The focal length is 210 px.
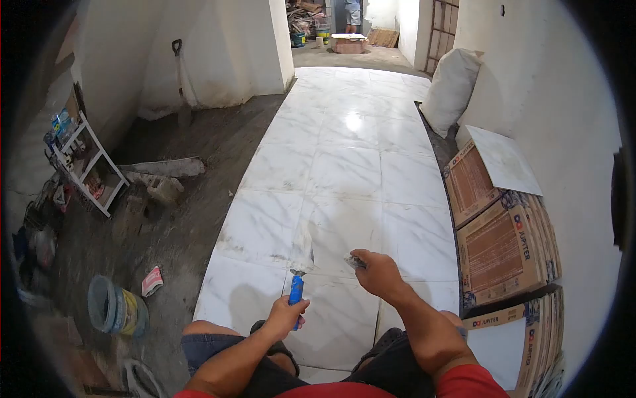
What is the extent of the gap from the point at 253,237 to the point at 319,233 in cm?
31.2

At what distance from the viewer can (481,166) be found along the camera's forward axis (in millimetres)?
767

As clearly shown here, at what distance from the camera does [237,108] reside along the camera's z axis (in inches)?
66.71

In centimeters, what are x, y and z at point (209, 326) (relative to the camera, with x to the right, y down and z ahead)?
(-24.7, 29.1, 35.8)

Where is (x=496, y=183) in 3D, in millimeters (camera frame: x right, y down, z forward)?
(709, -65, 569)

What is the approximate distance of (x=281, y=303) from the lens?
0.43m

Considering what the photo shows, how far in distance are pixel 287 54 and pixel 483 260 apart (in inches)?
86.10

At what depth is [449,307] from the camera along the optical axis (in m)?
0.67

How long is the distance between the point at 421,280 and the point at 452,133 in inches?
49.20

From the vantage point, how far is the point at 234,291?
30.83 inches

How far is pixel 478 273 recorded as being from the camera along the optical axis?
0.65 meters

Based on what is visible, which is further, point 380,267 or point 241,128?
point 241,128

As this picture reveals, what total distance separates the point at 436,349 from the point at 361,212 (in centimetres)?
77.1

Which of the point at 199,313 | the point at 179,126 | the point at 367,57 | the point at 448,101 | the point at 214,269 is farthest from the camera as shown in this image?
the point at 367,57

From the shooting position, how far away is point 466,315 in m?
0.62

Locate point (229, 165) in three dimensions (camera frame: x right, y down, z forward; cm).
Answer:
(-56.8, -22.2, 124.2)

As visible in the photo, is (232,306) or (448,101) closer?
(232,306)

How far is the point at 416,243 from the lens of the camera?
86.3 centimetres

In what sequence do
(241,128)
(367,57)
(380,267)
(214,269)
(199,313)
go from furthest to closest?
(367,57) → (241,128) → (214,269) → (199,313) → (380,267)

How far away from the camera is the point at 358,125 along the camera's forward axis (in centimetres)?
138.0

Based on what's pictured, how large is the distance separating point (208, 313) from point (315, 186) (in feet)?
2.74

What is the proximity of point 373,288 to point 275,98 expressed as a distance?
5.875 feet

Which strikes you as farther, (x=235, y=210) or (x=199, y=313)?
(x=235, y=210)
